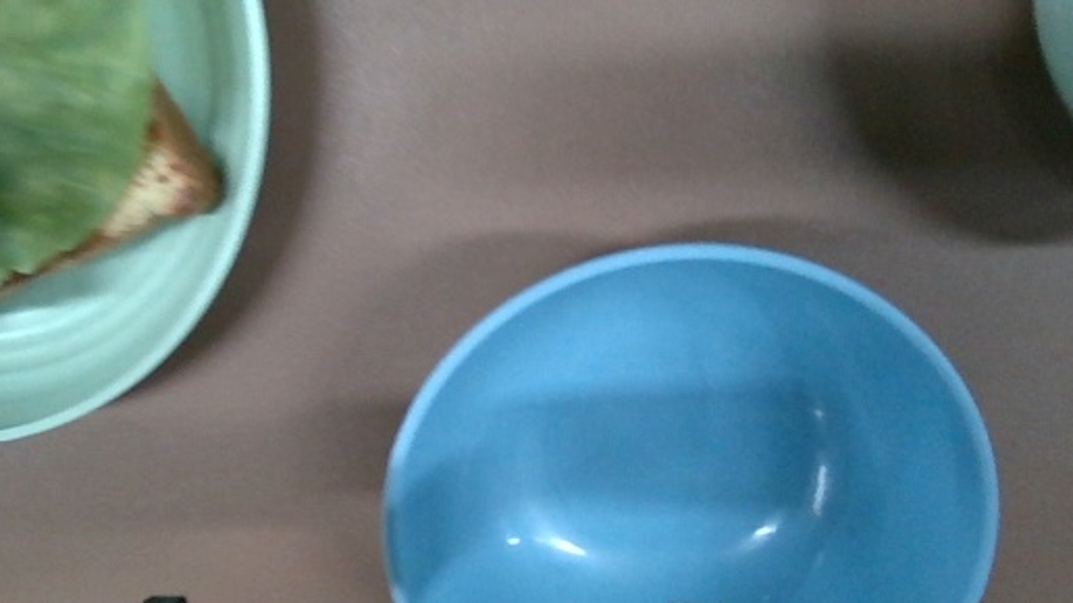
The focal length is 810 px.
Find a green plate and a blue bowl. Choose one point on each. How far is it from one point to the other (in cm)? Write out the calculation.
Green plate: at (90, 331), depth ≈ 22.5 cm
Blue bowl: at (718, 427), depth ≈ 22.6 cm
Gap across the image ≈ 17.8 cm
Depth gap = 22.6 − 22.5 = 0.1 cm
Total distance = √(gap across the image² + depth gap²) = √(17.8² + 0.1²) = 17.8 cm
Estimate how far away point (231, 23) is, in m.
0.19
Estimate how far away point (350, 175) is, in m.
0.21
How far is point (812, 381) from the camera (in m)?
0.21
